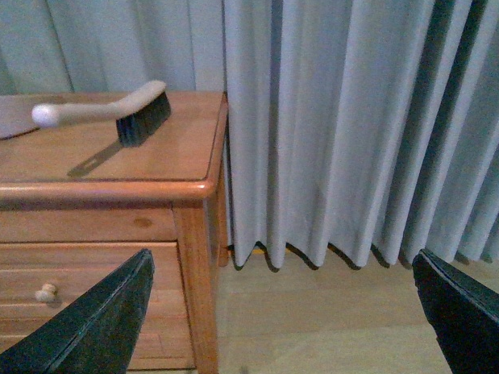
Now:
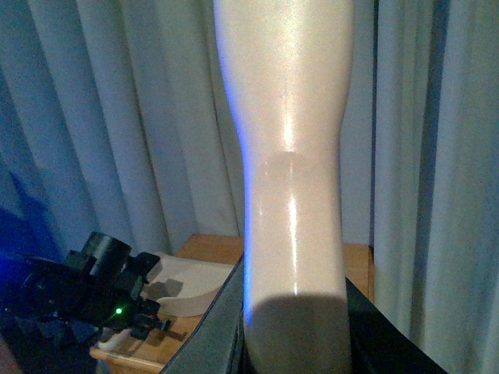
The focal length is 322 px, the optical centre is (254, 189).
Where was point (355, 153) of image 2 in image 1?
[207, 49]
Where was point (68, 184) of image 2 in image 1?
out of view
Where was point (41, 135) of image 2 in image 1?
out of view
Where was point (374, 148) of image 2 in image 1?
[225, 44]
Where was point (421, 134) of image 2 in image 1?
[268, 32]
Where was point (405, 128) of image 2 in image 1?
[253, 22]
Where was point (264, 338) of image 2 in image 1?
moved
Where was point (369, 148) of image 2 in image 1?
[221, 44]
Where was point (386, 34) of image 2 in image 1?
out of view
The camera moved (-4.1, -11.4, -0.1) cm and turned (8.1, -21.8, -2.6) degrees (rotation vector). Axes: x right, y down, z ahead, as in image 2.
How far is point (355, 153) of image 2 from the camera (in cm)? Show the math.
Same point in image 1: (207, 49)
Lens distortion: small
With the camera's turn undone = (207, 49) rotated by (-8.1, 21.8, 2.6) degrees = (336, 99)
Shift in y = 99 − 153 = -54 px
Pixels from centre = 99 − 189 = -90 px
Depth = (focal length × move down − pixels from centre × move ahead) / shift = (322 × (-11.4) − (-90) × (-0.1)) / (-54) = (-3670.8 − 9) / (-54) = -3679.8 / (-54) = 68.1 cm
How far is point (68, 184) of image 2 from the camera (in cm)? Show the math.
Same point in image 1: out of view, so can't triangulate
Depth ≈ 91.2 cm
